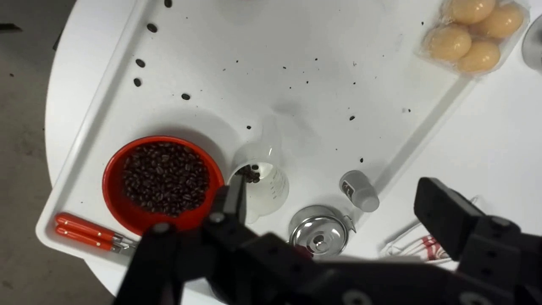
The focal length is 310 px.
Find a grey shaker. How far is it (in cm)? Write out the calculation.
Location: (358, 191)
Endpoints: (345, 173), (376, 209)
Size in the image = √((376 − 345)² + (209 − 173)²) = 48 px
Physical size ≈ 7.5 cm
Distance from the camera = focal length × physical size ÷ size in the image = 310 × 7.5 ÷ 48 = 48.4 cm
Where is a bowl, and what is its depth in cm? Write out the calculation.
Location: (110, 186)
Endpoints: (102, 192), (221, 175)
Size in the image = √((221 − 102)² + (192 − 175)²) = 120 px
Physical size ≈ 15.7 cm
Distance from the camera = focal length × physical size ÷ size in the image = 310 × 15.7 ÷ 120 = 40.6 cm
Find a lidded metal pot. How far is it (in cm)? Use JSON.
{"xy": [317, 233], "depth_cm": 49.2}
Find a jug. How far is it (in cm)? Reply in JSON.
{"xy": [264, 192], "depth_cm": 49.9}
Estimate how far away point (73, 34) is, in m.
0.393
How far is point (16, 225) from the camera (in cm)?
138.0
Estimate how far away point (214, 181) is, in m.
0.459
